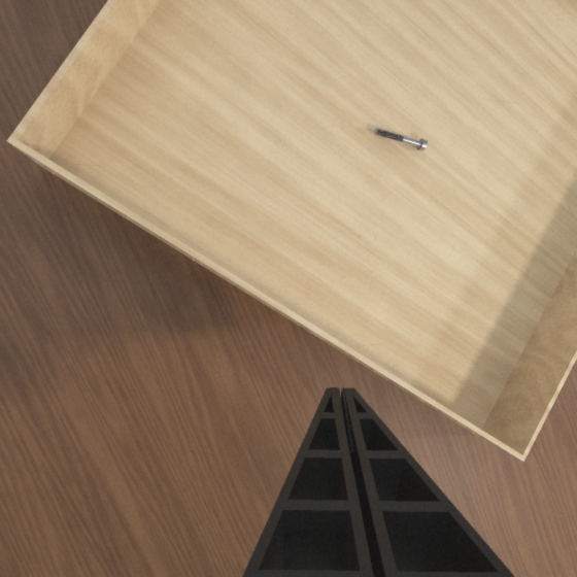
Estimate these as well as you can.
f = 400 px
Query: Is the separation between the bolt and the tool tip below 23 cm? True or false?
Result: True.
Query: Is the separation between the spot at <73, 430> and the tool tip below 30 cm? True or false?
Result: True.
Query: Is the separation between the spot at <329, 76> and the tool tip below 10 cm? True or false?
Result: False.
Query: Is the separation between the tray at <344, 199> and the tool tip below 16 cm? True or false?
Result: True.
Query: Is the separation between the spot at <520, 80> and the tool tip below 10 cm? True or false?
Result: False.
